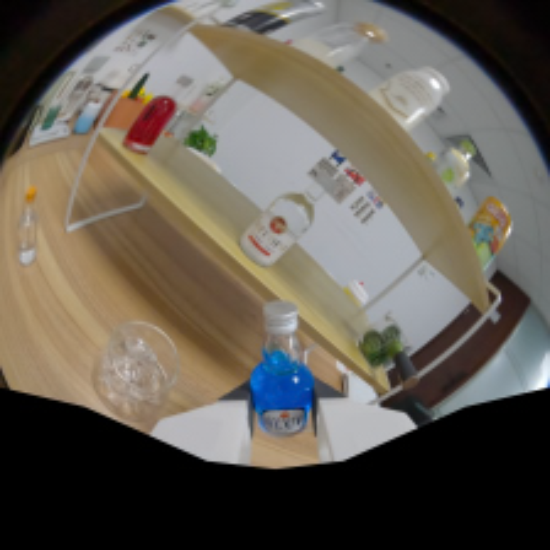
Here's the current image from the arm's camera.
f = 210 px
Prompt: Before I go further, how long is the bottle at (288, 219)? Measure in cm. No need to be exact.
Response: 8 centimeters

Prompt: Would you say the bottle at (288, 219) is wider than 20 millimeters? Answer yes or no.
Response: Yes

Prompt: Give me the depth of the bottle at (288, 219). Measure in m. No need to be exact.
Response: 0.17 meters

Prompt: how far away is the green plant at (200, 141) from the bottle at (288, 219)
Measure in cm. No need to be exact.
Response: 133 centimeters

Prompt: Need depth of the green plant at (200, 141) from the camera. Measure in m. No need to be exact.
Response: 1.10 meters

